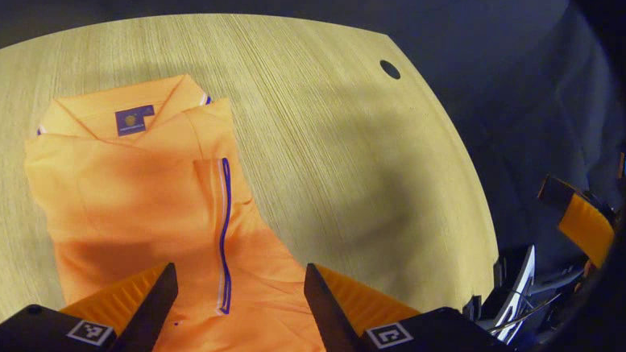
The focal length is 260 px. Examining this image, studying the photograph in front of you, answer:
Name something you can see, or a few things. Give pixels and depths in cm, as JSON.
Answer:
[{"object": "purple-and-white hem", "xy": [224, 231], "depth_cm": 21.6}, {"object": "wooden table", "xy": [371, 191], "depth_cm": 34.1}, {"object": "orange shirt", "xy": [130, 207], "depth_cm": 18.1}]

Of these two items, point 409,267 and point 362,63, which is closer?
point 409,267

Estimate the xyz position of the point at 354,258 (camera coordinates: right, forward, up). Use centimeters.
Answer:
(5.4, 29.4, -11.0)

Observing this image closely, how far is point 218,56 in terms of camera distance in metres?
0.306

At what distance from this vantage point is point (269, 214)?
0.270 metres

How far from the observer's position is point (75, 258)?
0.139 metres

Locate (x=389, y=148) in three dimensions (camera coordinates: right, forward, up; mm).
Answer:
(120, 385, 46)

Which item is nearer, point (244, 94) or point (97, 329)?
point (97, 329)

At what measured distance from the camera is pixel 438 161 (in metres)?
0.409

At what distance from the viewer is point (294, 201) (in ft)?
0.954

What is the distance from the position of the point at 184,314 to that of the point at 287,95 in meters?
0.320

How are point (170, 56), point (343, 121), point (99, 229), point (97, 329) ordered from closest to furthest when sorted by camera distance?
point (97, 329)
point (99, 229)
point (170, 56)
point (343, 121)

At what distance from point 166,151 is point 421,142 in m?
0.384

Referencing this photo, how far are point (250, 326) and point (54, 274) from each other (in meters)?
0.192

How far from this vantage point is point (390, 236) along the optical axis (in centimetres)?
32.0

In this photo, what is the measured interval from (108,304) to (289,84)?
1.163 ft

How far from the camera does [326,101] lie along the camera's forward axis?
1.210 feet

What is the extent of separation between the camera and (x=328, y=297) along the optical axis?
11.7 centimetres
